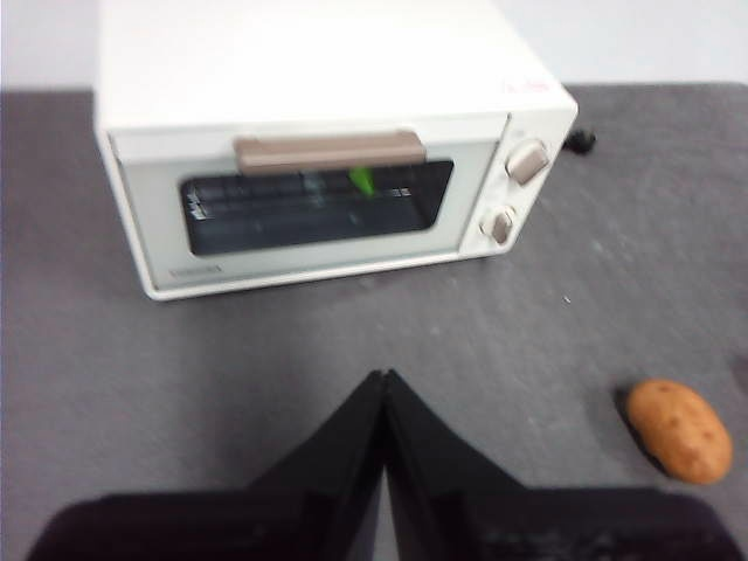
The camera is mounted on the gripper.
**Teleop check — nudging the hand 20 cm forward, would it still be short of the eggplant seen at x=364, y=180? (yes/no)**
Yes

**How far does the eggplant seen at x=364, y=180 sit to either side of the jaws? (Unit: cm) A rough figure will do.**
2 cm to the left or so.

